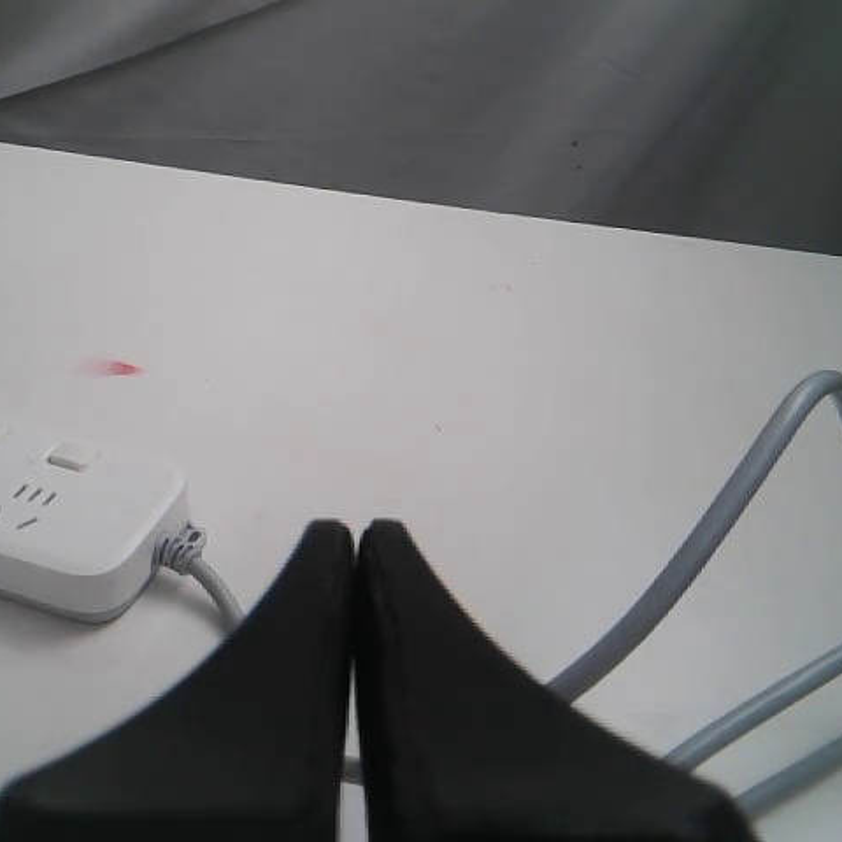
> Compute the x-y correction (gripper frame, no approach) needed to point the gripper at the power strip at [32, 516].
11.8 cm left; 8.9 cm down
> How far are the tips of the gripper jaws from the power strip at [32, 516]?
24.3 cm
